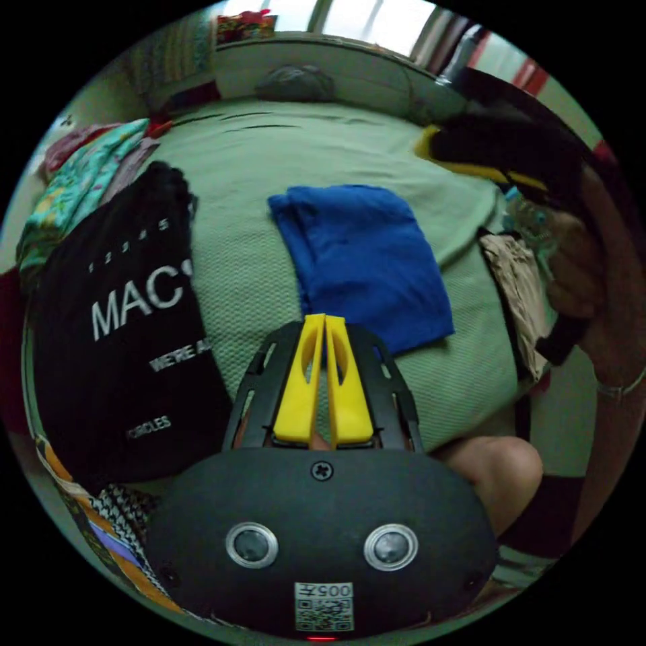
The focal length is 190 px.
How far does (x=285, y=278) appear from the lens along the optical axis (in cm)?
31.1

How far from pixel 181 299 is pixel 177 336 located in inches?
1.74

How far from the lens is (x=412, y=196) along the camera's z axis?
444 millimetres

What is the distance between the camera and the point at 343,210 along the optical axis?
317 mm

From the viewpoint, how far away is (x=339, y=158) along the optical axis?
44.0 centimetres

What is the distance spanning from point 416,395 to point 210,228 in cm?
50.9

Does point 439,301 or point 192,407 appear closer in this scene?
point 192,407

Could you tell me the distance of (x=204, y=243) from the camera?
0.29 meters

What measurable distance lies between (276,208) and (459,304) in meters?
0.46

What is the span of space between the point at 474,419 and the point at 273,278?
1.760 ft

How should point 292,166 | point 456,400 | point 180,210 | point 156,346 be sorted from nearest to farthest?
point 156,346
point 180,210
point 456,400
point 292,166

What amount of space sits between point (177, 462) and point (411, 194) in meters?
0.79

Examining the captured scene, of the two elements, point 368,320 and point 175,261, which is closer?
point 175,261

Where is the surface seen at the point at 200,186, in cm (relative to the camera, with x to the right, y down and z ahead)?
(-31.4, -35.8, 33.4)

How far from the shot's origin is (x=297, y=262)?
0.31m

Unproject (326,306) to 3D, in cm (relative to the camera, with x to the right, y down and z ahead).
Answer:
(0.4, -3.5, 30.1)

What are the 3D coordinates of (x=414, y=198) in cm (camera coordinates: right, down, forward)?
(26.7, -38.0, 44.4)

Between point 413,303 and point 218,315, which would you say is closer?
point 218,315

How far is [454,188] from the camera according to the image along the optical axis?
0.53 metres

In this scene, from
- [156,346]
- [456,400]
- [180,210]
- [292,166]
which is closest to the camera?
[156,346]

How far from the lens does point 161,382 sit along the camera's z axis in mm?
173

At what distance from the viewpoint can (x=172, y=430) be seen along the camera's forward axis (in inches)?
6.91

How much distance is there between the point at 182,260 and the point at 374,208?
35.1 cm
